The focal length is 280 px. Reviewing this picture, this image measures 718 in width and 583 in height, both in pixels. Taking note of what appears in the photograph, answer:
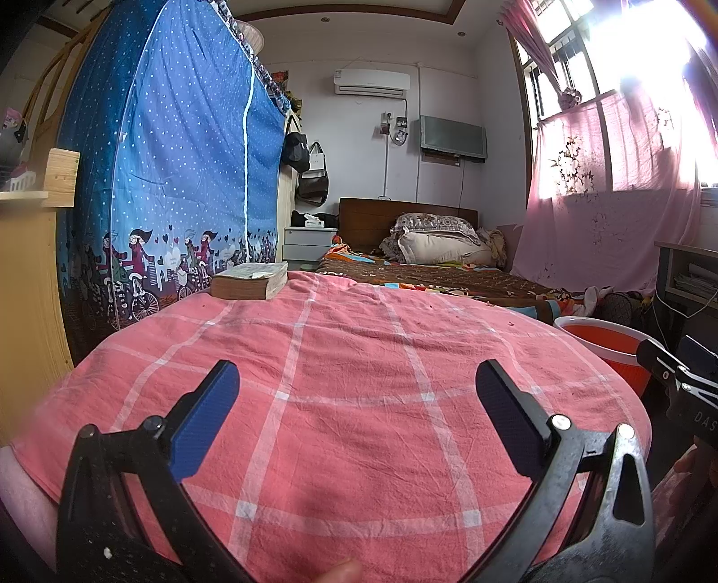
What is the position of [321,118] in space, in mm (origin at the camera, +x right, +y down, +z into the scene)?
(-329, -1752, 2494)

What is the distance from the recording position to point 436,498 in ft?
0.33

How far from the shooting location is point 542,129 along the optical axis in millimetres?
1452

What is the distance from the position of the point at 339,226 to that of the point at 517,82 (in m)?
2.21

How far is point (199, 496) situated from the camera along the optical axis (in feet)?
0.28

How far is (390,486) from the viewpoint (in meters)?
0.11

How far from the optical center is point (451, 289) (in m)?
1.11

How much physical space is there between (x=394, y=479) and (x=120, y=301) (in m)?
0.76

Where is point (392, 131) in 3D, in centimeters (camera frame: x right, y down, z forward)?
(40.6, -159.3, 250.9)

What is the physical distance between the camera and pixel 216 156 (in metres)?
0.90

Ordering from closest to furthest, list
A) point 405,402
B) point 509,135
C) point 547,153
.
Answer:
point 405,402 → point 547,153 → point 509,135

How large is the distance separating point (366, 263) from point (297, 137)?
1.11 m

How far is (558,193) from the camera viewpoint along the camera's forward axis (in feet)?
4.47

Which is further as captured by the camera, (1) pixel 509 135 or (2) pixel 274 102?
(1) pixel 509 135

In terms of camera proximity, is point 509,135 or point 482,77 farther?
point 482,77

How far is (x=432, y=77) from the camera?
2.35 m

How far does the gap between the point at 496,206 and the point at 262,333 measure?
2.63 metres

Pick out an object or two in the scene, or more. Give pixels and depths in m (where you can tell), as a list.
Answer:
- blue dotted wardrobe cover (179, 179): 0.696 m
- thick book (249, 280): 0.358 m
- pink checked cloth (350, 358): 0.230 m
- bed (426, 268)
